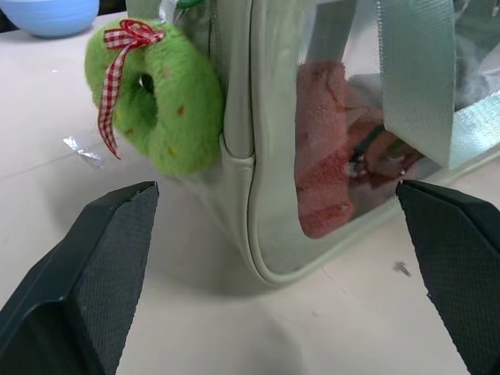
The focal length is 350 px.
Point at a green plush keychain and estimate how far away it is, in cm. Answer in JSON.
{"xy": [156, 60], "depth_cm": 11.6}
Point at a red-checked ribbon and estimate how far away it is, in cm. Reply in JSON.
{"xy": [135, 33], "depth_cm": 11.8}
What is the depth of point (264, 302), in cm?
15.5
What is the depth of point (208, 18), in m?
0.113
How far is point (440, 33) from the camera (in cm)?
9.8
